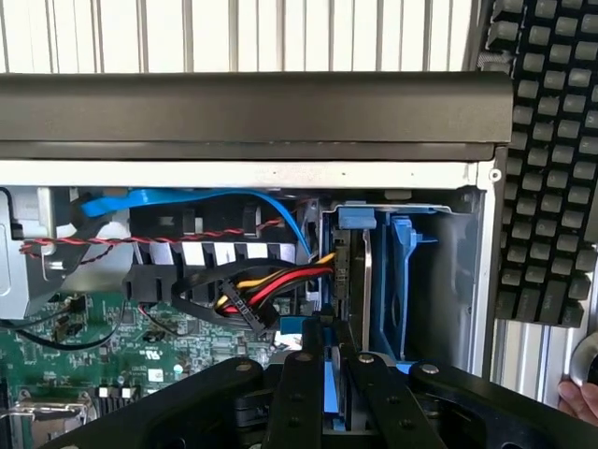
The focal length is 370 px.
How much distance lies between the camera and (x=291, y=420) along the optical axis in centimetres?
7.5

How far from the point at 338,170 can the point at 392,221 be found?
0.056m

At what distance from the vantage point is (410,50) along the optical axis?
311mm

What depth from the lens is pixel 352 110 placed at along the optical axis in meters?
0.147

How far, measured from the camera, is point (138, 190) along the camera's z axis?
0.165m

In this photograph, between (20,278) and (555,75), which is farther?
(555,75)

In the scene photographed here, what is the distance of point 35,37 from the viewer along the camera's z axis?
31.8 cm

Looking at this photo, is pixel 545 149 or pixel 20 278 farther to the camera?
pixel 545 149

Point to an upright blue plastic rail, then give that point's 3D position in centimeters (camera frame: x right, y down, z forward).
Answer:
(403,282), at (5.6, 2.9, 19.7)

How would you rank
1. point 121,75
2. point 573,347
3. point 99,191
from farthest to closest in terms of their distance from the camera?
1. point 573,347
2. point 99,191
3. point 121,75

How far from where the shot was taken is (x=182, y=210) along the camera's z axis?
22.5cm

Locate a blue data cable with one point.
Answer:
[168, 196]

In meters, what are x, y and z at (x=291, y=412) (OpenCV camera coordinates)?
(-0.002, 0.039, 0.077)

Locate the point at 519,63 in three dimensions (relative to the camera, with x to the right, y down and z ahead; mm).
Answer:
(167, -125, 276)

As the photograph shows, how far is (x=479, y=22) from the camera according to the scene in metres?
0.294

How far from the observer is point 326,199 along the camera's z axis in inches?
6.88

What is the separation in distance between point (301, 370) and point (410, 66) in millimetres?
293

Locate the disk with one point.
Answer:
[330, 374]

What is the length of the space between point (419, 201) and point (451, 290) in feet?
0.204

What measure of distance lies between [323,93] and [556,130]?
9.16 inches
